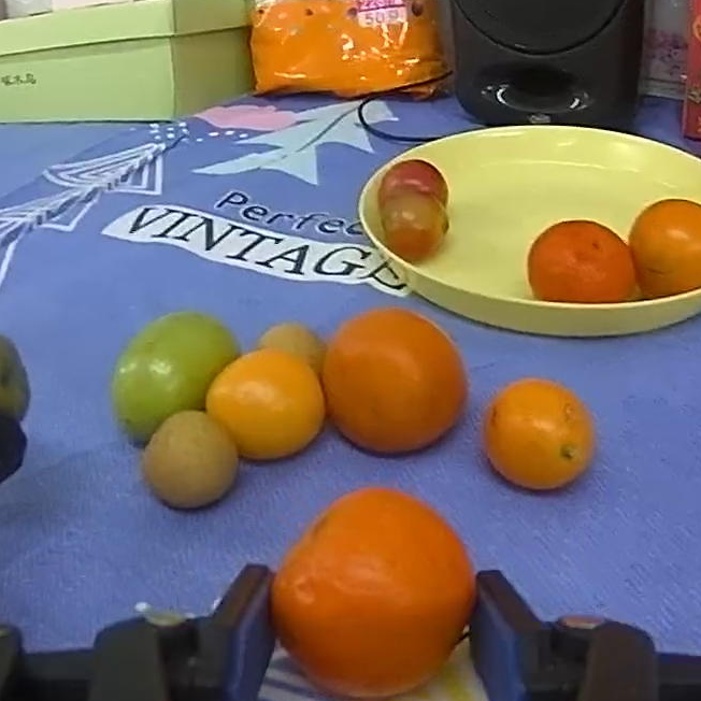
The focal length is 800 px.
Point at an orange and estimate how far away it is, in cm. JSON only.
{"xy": [374, 591], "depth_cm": 12.3}
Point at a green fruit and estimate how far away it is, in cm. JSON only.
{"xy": [166, 373], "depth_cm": 23.7}
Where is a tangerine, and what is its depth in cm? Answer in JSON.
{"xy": [577, 261], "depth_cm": 28.4}
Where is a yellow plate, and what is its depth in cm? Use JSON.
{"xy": [518, 184], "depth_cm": 41.0}
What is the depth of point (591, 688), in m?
0.080
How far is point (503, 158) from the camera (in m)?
0.422
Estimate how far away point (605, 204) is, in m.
0.383
